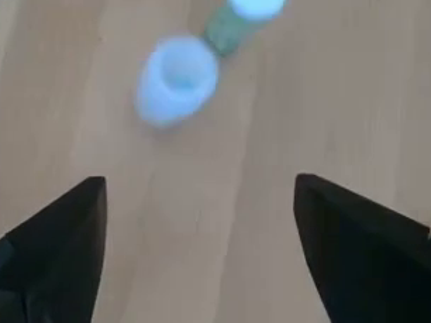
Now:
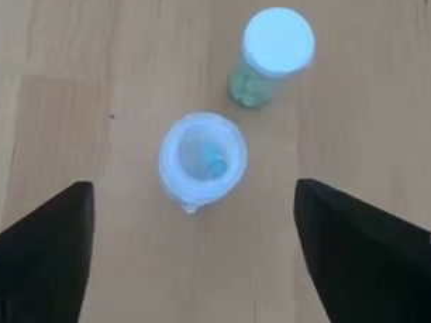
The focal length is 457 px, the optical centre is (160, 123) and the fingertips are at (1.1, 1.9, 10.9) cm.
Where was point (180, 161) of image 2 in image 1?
[161, 73]
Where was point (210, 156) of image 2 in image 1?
[188, 70]
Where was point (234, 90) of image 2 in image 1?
[210, 33]
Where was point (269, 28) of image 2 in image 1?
out of view
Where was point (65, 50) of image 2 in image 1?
out of view
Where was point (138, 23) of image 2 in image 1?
out of view
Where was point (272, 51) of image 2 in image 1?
out of view
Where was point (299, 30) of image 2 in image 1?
out of view
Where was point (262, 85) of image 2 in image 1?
[234, 30]
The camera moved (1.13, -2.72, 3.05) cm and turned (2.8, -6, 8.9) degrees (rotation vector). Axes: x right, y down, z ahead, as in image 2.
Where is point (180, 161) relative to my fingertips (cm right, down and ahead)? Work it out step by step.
In image 1: (161, 73)
Lens distortion: small
With the camera's turn undone = (161, 73) rotated by (-2.8, 6, -8.9) degrees = (203, 92)
Disparity in y = 92 - 161 = -69 px
Pixels from centre = 92 - 123 = -31 px
Depth = (focal length * move down - pixels from centre * move ahead) / disparity = (457 * (-2.72) - (-31) * 3.05) / (-69) = (-1243.04 - (-94.55)) / (-69) = -1148.49 / (-69) = 16.6 cm
Right of the camera = (x - centre x) * depth / focal length = (180 - 160) * 16.6 / 457 = 0.7 cm
Down from the camera = (y - centre y) * depth / focal length = (161 - 123) * 16.6 / 457 = 1.4 cm
Offset = (right, down, depth) - fingertips = (0.7, 1.4, 16.6) - (1.1, 1.9, 10.9) = (-0.4, -0.5, 5.7) cm
Is that point where the fingertips would close? no
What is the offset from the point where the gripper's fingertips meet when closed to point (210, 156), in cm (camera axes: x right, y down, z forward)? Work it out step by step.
In image 1: (188, 70)
Lens distortion: small
With the camera's turn undone = (188, 70) rotated by (-2.8, 6, -8.9) degrees = (229, 85)
Disparity in y = 85 - 156 = -71 px
Pixels from centre = 85 - 123 = -38 px
Depth = (focal length * move down - pixels from centre * move ahead) / disparity = (457 * (-2.72) - (-38) * 3.05) / (-71) = (-1243.04 - (-115.9)) / (-71) = -1127.14 / (-71) = 15.9 cm
Right of the camera = (x - centre x) * depth / focal length = (210 - 160) * 15.9 / 457 = 1.7 cm
Down from the camera = (y - centre y) * depth / focal length = (156 - 123) * 15.9 / 457 = 1.1 cm
Offset = (right, down, depth) - fingertips = (1.7, 1.1, 15.9) - (1.1, 1.9, 10.9) = (0.6, -0.8, 5.0) cm
Is that point where the fingertips would close? no
